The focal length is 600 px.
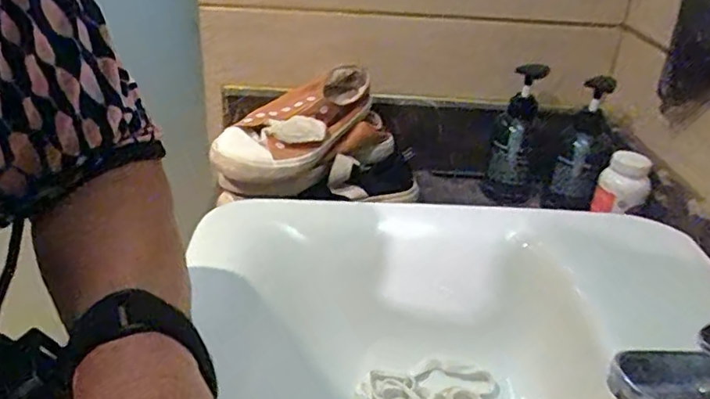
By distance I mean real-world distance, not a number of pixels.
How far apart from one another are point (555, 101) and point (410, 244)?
0.281 meters

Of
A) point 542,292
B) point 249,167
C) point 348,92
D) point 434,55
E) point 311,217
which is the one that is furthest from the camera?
point 434,55

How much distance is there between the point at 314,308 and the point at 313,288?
1.8 cm

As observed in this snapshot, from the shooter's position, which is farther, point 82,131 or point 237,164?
point 237,164

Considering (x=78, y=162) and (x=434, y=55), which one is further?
(x=434, y=55)

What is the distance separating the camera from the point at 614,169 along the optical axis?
63.9cm

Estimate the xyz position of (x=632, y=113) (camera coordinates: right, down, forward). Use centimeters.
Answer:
(29.8, -9.3, 64.4)

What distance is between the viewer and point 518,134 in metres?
0.691

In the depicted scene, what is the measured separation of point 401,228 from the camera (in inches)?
20.57

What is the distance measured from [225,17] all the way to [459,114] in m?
0.313

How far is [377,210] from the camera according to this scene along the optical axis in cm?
52.9

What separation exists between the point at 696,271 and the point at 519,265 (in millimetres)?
134

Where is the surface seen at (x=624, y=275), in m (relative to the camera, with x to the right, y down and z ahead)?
(0.230, 0.065, 0.514)

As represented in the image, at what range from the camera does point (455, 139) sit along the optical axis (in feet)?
2.499

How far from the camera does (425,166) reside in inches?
31.35

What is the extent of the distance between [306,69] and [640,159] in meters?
0.376

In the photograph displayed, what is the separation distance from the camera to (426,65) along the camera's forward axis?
77.2 cm

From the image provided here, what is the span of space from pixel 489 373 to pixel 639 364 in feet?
0.622

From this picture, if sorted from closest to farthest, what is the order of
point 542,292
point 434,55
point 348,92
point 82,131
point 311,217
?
point 82,131 < point 542,292 < point 311,217 < point 348,92 < point 434,55

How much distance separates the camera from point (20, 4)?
0.763ft

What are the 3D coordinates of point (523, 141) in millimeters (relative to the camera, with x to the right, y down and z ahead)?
(195, -67, 696)

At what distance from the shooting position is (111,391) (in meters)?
0.193

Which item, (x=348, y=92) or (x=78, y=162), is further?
(x=348, y=92)
